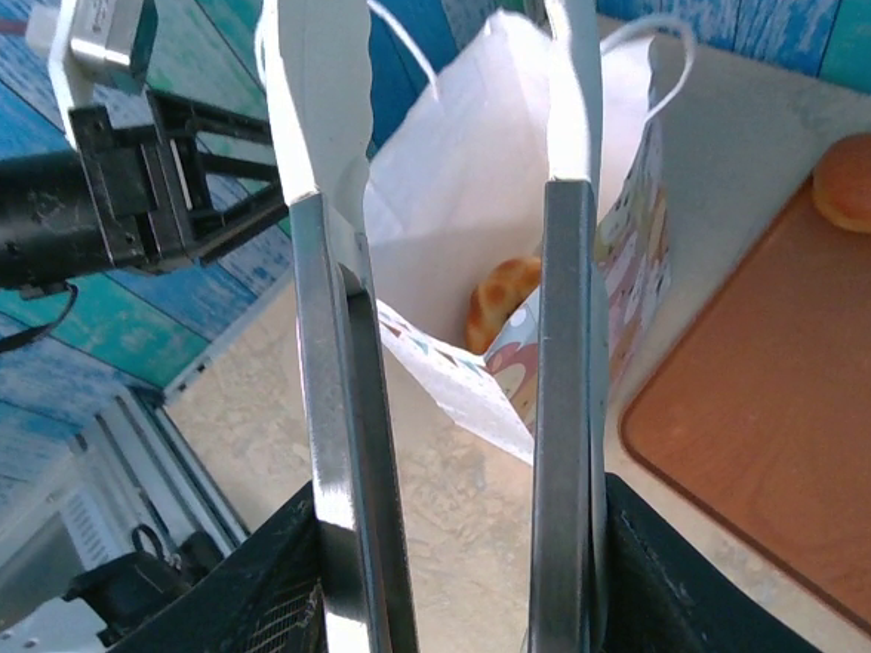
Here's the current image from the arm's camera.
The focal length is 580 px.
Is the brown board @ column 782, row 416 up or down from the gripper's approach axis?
Down.
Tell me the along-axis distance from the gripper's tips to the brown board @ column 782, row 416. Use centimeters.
~28.9 centimeters.
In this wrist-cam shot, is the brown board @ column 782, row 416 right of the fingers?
Yep.
